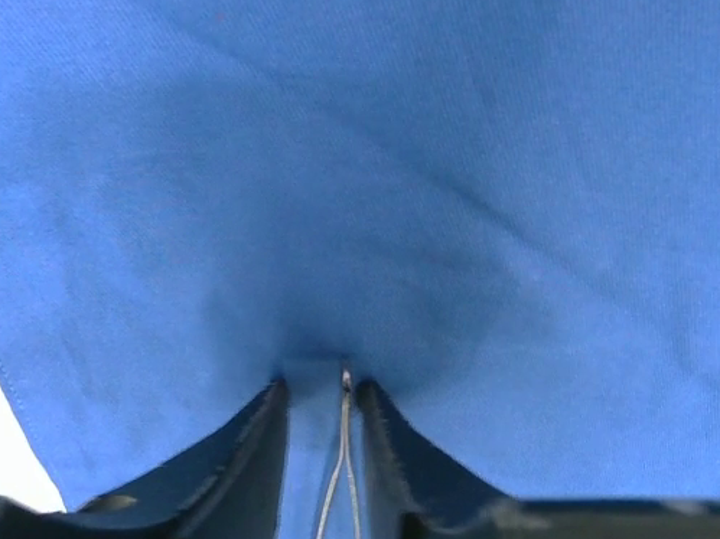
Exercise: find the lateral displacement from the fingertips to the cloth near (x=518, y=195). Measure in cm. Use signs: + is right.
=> +3.8
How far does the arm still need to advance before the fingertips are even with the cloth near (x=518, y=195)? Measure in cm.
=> 0.6
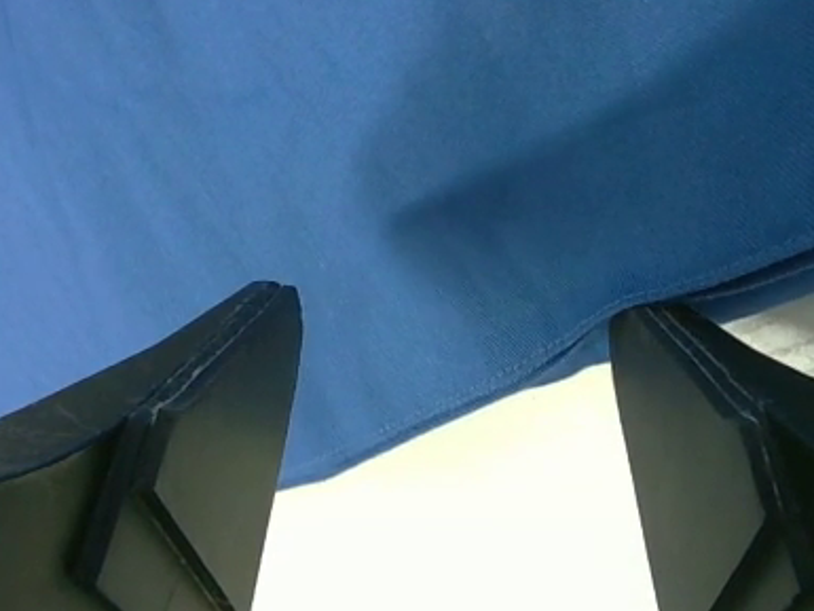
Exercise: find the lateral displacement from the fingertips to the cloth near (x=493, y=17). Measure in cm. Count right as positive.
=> +0.9
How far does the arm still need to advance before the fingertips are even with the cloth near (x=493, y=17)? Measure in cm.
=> 1.9
